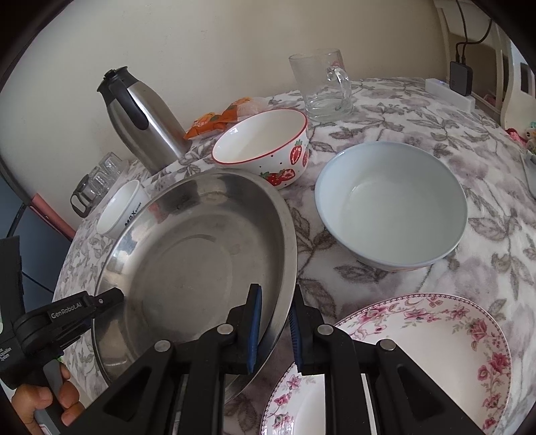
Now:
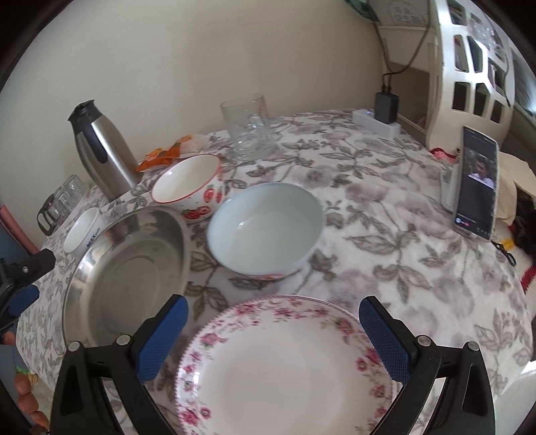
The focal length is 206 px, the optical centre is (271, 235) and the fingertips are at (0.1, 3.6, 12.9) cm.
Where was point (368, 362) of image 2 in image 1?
[490, 370]
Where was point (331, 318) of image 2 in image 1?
[467, 320]
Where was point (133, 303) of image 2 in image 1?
[191, 302]
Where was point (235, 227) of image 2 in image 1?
[347, 193]
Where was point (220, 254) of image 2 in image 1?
[333, 228]
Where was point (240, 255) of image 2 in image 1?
[353, 234]
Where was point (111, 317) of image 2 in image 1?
[159, 321]
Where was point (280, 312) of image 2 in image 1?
[412, 314]
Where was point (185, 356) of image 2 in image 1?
[281, 384]
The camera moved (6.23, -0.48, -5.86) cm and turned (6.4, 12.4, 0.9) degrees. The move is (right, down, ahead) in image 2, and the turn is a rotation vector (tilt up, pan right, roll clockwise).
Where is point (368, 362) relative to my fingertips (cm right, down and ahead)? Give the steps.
Same point in image 1: (490, 370)
Lens distortion: too large to triangulate
Estimated depth ≈ 13.2 cm
Right of the camera ≈ 7.9 cm
Down from the camera ≈ 10.4 cm
From the fingertips = (right, down, depth) − fingertips = (7.9, 10.4, 13.2) − (0.1, 3.6, 12.9) = (7.8, 6.8, 0.3) cm
Between the fingers? no
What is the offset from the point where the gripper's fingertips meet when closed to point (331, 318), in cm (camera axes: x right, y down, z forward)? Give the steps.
Same point in image 1: (467, 320)
Lens distortion: too large to triangulate
Estimated depth ≈ 15.9 cm
Right of the camera ≈ 5.0 cm
Down from the camera ≈ 7.0 cm
From the fingertips = (right, down, depth) − fingertips = (5.0, 7.0, 15.9) − (0.1, 3.6, 12.9) = (4.9, 3.4, 3.0) cm
Between the fingers? no
